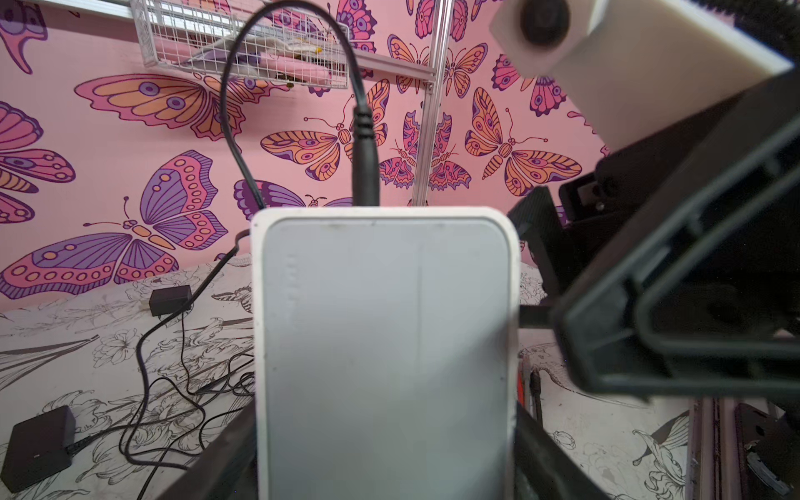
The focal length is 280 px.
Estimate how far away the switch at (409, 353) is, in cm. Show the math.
Physical size ≈ 7.1 cm
Opposite edges: (255, 353), (516, 353)
Size in pixels = 516 - 255 = 261 px
Depth = focal length * physical size / size in pixels = 280 * 7.1 / 261 = 7.6 cm
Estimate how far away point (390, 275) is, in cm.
7.5
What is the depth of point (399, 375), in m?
0.076
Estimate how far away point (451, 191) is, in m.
0.883
